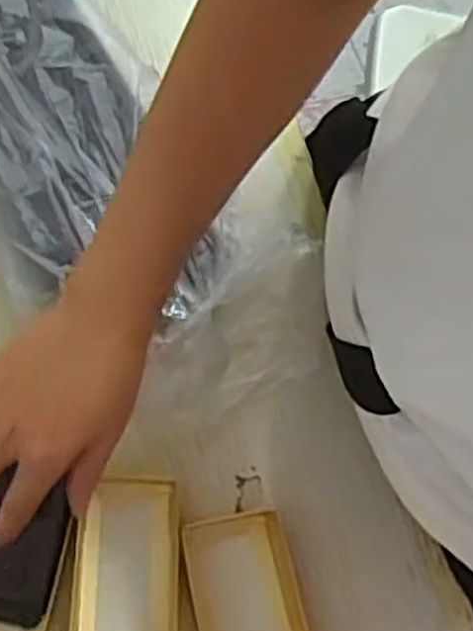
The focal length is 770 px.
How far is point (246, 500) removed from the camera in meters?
0.483

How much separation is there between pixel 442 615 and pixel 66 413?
0.262 meters

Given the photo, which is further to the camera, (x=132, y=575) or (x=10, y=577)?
(x=132, y=575)

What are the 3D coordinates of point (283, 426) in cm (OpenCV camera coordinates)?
(2.6, 6.8, 50.0)

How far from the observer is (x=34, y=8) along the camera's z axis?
0.483m

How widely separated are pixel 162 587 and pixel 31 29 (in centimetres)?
35.9

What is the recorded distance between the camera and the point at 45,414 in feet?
1.203

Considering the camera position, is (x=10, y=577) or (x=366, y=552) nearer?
(x=10, y=577)

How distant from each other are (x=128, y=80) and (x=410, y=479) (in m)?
0.286

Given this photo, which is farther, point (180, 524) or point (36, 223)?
point (180, 524)

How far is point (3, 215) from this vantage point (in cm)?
42.1

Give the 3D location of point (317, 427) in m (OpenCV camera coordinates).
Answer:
(0.047, 0.068, 0.505)

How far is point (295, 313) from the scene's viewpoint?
0.517 meters

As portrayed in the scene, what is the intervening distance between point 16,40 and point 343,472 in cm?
34.7

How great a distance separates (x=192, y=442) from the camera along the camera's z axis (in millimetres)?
485

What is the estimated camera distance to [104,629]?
44.8 cm

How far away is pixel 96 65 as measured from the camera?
0.478 m

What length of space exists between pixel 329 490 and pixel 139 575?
12.6 cm

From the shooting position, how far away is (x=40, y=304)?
0.434m

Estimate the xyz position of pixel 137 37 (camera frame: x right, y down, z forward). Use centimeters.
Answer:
(-7.6, -21.2, 56.2)

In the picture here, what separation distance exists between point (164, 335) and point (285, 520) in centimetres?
14.4
